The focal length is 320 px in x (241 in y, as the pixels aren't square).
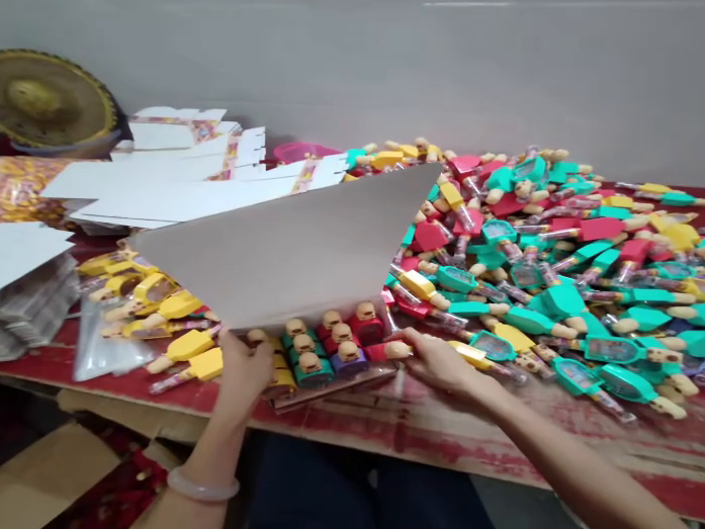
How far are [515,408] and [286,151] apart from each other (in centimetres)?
113.4

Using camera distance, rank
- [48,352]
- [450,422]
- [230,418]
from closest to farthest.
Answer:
[230,418] → [450,422] → [48,352]

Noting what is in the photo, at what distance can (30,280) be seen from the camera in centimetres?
56.7

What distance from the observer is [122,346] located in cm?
56.4

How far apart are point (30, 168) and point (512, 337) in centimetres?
126.2

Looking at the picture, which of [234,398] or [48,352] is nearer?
[234,398]

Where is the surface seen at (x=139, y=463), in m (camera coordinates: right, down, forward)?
(-0.624, 0.772, 0.850)

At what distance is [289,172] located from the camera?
768 mm

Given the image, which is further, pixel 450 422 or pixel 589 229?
pixel 589 229

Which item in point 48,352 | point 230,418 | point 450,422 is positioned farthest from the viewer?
point 48,352

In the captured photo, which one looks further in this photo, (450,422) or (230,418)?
(450,422)

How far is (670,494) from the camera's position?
394mm

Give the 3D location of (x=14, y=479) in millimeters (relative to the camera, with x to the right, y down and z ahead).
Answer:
(-740, 623, 624)

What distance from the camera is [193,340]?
55.9 centimetres

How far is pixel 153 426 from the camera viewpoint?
66.6 centimetres

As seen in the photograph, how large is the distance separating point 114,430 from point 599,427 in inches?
47.57

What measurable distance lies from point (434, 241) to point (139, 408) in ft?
2.65

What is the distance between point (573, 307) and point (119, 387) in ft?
2.71

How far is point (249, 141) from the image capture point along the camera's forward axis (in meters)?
0.89

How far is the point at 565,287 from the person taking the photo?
615 mm

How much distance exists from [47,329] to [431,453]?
29.49 inches

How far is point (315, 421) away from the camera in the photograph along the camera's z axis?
0.47m

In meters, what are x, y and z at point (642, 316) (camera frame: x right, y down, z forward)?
(0.500, 0.122, 0.553)
